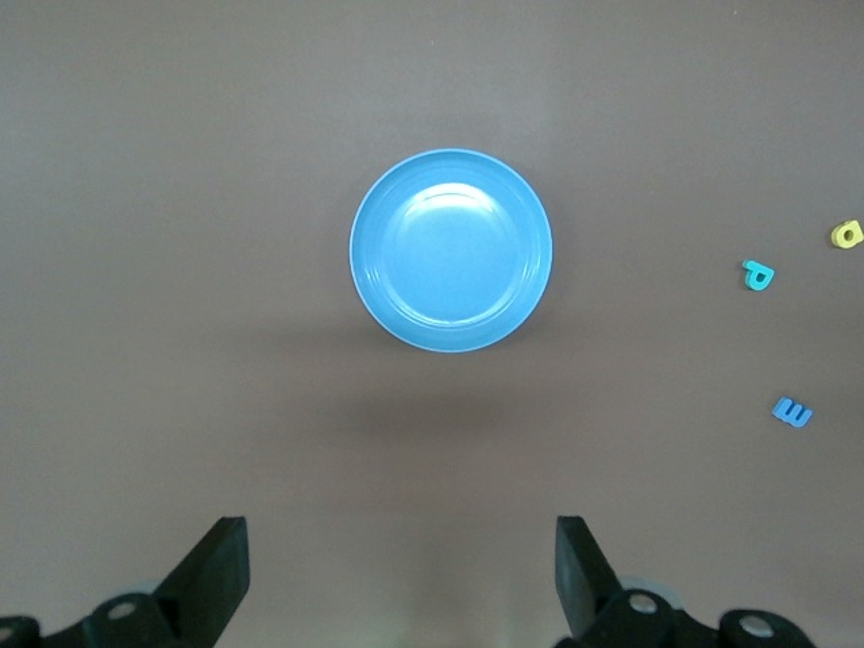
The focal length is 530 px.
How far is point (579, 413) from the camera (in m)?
0.57
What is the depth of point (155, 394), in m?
0.56
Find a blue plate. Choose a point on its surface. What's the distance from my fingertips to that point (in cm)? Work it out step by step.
Where the fingertips would meet: at (403, 527), depth ≈ 16.4 cm
Blue plate: at (451, 236), depth ≈ 52.3 cm
Ahead = object depth - fingertip depth = 52.3 - 16.4 = 35.9 cm
Right of the fingertips ≈ 2.6 cm
Down from the fingertips ≈ -15.5 cm
Total distance = √(ahead² + right² + down²) = √(35.9² + 2.6² + (-15.5)²) = 39.2 cm
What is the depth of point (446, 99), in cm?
50.1
